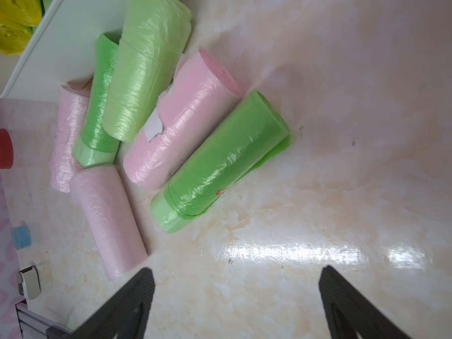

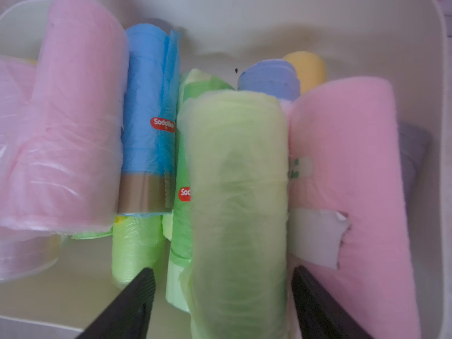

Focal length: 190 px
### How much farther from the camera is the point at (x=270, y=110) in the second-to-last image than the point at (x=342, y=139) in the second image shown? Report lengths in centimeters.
4.4

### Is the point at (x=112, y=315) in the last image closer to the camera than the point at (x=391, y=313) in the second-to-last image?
Yes.

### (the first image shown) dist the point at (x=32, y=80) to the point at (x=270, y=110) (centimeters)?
29.5

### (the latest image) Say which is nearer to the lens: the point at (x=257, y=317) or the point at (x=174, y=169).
point at (x=257, y=317)

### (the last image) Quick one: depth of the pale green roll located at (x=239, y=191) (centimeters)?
8.1

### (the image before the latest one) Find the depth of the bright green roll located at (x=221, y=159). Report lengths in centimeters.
15.2

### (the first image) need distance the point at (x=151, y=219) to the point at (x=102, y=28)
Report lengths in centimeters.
21.0

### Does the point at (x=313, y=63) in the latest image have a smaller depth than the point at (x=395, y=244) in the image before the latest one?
No.

